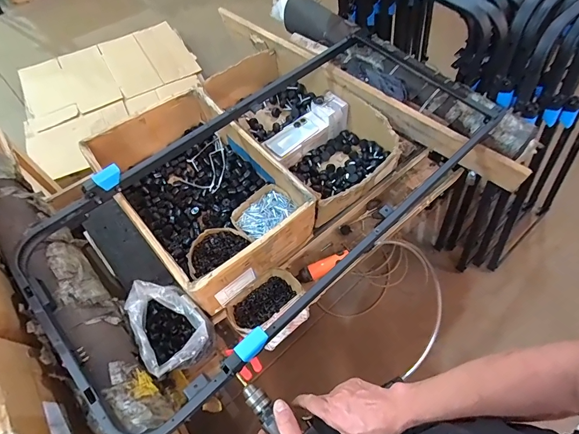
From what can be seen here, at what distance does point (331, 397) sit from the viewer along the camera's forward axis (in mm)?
534

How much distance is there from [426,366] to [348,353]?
0.998 feet

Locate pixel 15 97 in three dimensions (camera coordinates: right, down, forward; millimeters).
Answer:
(-1683, -737, 2259)

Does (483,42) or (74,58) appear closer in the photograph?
(483,42)

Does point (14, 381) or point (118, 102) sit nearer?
point (14, 381)

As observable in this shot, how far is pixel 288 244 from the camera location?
0.86 m

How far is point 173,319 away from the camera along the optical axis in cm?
79.0

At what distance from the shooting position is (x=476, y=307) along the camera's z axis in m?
1.38

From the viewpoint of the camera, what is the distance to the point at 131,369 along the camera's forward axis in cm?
62.8

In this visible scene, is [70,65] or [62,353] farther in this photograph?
[70,65]

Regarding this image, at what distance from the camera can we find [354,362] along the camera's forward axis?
4.585 ft

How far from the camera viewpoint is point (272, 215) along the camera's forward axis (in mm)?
893

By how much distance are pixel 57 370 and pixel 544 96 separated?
51.00 inches

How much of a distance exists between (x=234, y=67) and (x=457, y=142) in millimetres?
724

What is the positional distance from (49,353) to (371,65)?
41.41 inches

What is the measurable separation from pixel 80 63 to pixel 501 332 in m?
2.70

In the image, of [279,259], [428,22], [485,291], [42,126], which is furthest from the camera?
[42,126]

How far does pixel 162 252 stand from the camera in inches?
28.83

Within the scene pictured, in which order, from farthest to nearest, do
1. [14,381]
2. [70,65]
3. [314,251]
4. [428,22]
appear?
[70,65], [428,22], [314,251], [14,381]

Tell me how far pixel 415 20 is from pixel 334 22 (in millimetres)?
522

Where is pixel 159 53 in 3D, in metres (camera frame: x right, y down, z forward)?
(-0.823, -1.043, 2.290)

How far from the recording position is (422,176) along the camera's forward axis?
110.2cm

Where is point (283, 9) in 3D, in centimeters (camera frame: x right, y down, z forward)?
(-1.7, -74.4, 126.5)
